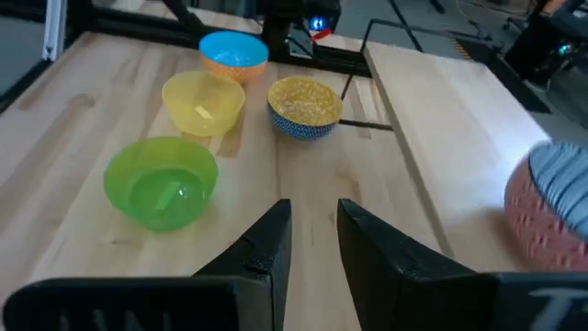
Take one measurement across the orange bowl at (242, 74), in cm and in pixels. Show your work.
Actual size ≈ 8.9 cm
Edge pixels: (207, 67), (261, 73)
Size in pixels = √((261 − 207)² + (73 − 67)²) = 54 px
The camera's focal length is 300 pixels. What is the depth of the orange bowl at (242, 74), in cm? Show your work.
Depth = focal length × actual size / size in pixels = 300 × 8.9 / 54 = 49.4 cm
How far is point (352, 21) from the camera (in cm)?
295.3
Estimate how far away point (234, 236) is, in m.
0.34
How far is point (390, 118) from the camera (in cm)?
32.5
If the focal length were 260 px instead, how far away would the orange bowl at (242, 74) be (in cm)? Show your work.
Depth = focal length × actual size / size in pixels = 260 × 8.9 / 54 = 42.9 cm
